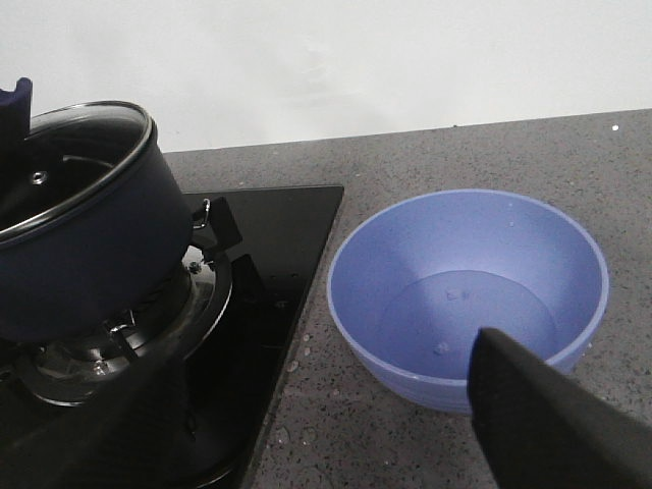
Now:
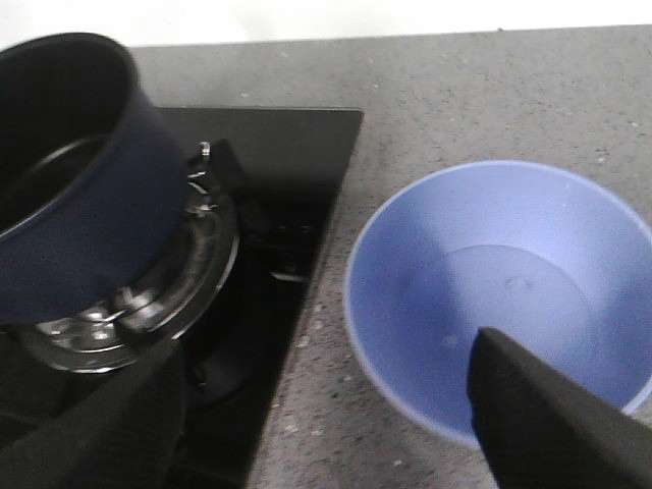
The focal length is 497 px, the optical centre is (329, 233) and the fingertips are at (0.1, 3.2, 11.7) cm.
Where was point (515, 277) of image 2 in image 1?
[482, 295]
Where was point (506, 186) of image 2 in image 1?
[463, 212]
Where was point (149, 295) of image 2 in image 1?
[147, 332]
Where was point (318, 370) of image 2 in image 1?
[306, 388]
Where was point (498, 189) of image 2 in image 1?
[456, 216]
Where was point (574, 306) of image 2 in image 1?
[534, 312]
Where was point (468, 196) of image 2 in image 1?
[431, 224]
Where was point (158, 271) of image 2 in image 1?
[158, 309]
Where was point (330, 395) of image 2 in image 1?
[319, 409]
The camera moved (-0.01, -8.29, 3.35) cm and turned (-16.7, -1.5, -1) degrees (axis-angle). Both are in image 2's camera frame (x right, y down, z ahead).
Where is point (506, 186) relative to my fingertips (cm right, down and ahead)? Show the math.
Match in image 1: (463, 212)
Lens distortion: small
Corrected for the turn = (463, 212) rotated by (16.7, 1.5, 1) degrees = (487, 63)
Parallax in y = 63 - 186 = -123 px
Pixels from centre = 63 - 233 = -170 px
Depth = (focal length · move down - pixels from centre · move ahead) / parallax = (497 · (-8.29) - (-170) · 3.35) / (-123) = (-4120.13 - (-569.5)) / (-123) = -3550.63 / (-123) = 28.9 cm
Right of the camera = (x - centre x) · depth / focal length = (506 - 329) · 28.9 / 497 = 10.3 cm
Down from the camera = (y - centre y) · depth / focal length = (186 - 233) · 28.9 / 497 = -2.7 cm
From the fingertips = (right, down, depth) - fingertips = (10.3, -2.7, 28.9) - (0.1, 3.2, 11.7) = (10.2, -5.9, 17.2) cm
Between the fingers? no
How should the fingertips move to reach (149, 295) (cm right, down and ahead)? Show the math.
Match in image 1: (147, 332)
Lens distortion: small
Corrected for the turn = (147, 332) rotated by (16.7, 1.5, 1) degrees = (164, 182)
Parallax in y = 182 - 295 = -113 px
Pixels from centre = 182 - 233 = -51 px
Depth = (focal length · move down - pixels from centre · move ahead) / parallax = (497 · (-8.29) - (-51) · 3.35) / (-113) = (-4120.13 - (-170.85)) / (-113) = -3949.28 / (-113) = 34.9 cm
Right of the camera = (x - centre x) · depth / focal length = (149 - 329) · 34.9 / 497 = -12.6 cm
Down from the camera = (y - centre y) · depth / focal length = (295 - 233) · 34.9 / 497 = 4.4 cm
From the fingertips = (right, down, depth) - fingertips = (-12.6, 4.4, 34.9) - (0.1, 3.2, 11.7) = (-12.7, 1.2, 23.2) cm
Between the fingers? no
